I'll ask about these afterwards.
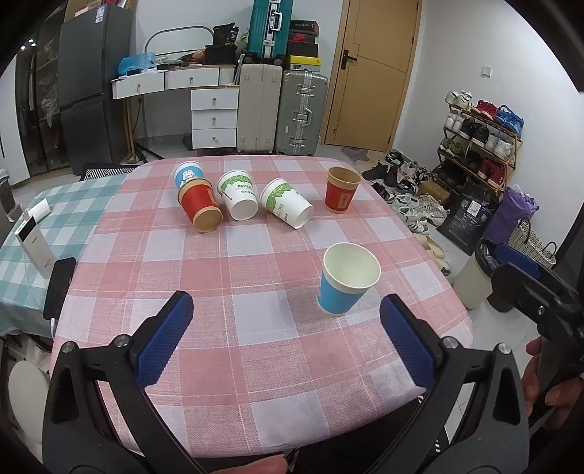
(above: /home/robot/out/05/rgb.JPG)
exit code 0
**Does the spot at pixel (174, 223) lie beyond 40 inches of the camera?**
Nope

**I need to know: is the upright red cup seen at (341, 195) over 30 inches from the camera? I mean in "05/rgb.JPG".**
Nope

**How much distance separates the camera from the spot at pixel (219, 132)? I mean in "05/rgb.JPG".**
61.6 inches

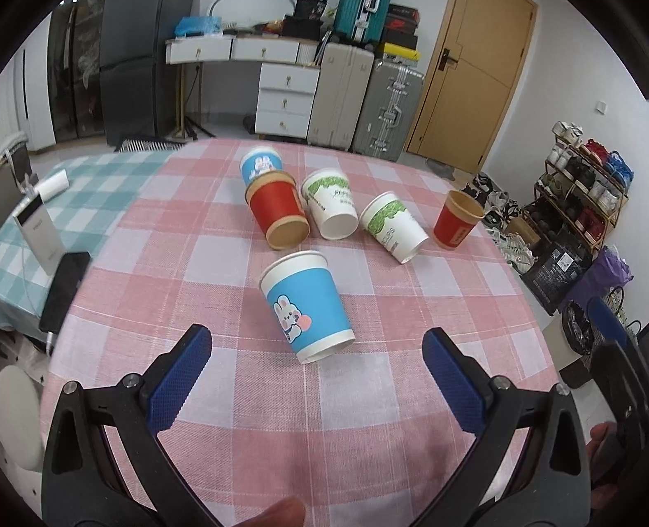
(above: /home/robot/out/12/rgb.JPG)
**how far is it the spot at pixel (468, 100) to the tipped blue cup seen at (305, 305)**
99.6 inches

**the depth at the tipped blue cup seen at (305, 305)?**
8.0 inches

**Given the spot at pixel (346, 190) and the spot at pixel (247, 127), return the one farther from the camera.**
The spot at pixel (247, 127)

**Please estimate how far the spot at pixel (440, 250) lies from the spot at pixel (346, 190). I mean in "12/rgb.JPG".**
7.6 inches

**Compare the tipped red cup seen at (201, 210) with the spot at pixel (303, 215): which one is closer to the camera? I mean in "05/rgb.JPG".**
The tipped red cup seen at (201, 210)

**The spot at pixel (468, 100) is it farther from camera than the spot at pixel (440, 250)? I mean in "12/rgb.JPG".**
Yep

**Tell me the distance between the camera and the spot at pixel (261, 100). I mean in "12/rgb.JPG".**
51.6 inches

